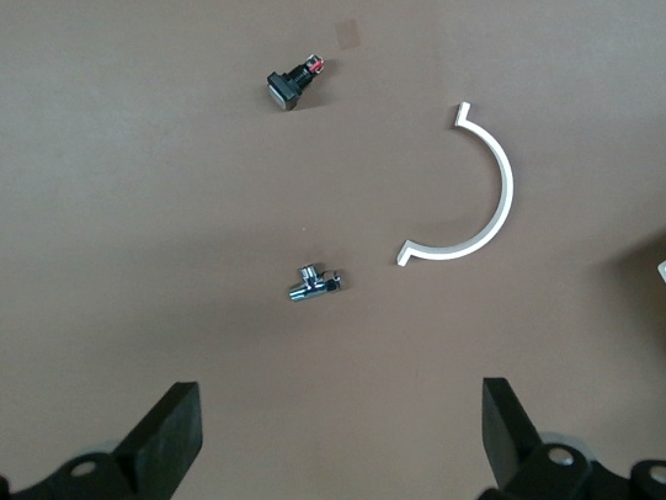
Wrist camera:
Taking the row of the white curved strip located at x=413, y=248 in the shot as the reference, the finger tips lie below it.
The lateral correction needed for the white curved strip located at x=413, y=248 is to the right.
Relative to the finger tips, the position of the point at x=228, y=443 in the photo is lower.
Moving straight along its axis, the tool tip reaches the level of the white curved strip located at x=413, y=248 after 38 centimetres.
